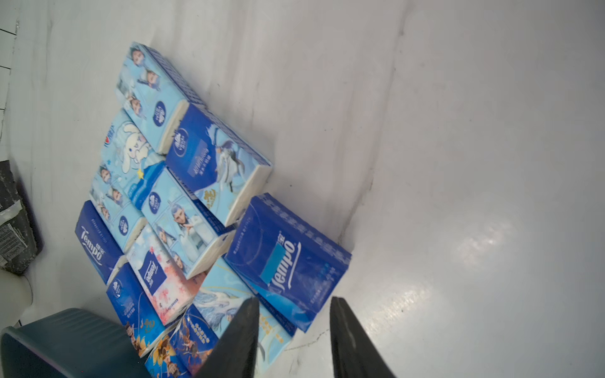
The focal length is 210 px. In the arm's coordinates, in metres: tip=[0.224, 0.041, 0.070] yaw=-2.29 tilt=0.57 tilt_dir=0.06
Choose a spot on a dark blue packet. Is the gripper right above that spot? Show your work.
Dark blue packet: pixel (287, 259)
Spot straight below the gripper: (317, 277)
Offset right in the picture ≈ -0.019 m
Offset up in the picture ≈ 0.008 m
Picture right, in the arm's axes = (cos(yaw), sin(yaw)) = (cos(-2.29), sin(-2.29)) = (-0.659, -0.752)
Picture up, in the arm's axes = (-sin(yaw), cos(yaw)) = (0.752, -0.659)
Move = offset right × picture right + offset up × picture up = -0.019 × (-0.659, -0.752) + 0.008 × (0.752, -0.659) = (0.019, 0.009) m
Target = tip + move = (0.224, 0.041) + (0.019, 0.009) = (0.243, 0.050) m
Distance to move = √(0.019² + 0.009²) = 0.021 m
Lined up (within 0.02 m)? 0.021 ≥ 0.02, so no
